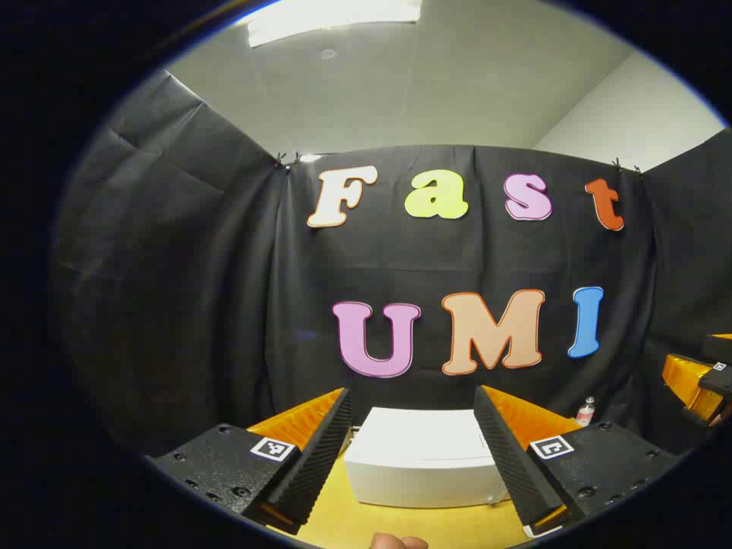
As far as I can tell, pixel 603,226 is 0.56 metres from the camera.
As far as I can tell, pixel 356,166 is 0.93 metres from the camera.
As far as I can tell, pixel 418,209 is 0.81 metres from the camera.
As far as I can tell, pixel 303,155 is 1.04 metres from the camera.
As far as I can tell, pixel 475,178 is 0.77 metres from the camera.
As far as I can tell, pixel 272,392 is 0.78 metres from the camera.
The distance from pixel 356,166 to pixel 603,226 is 1.04 metres.
The camera is separated from pixel 515,377 by 0.60 metres.
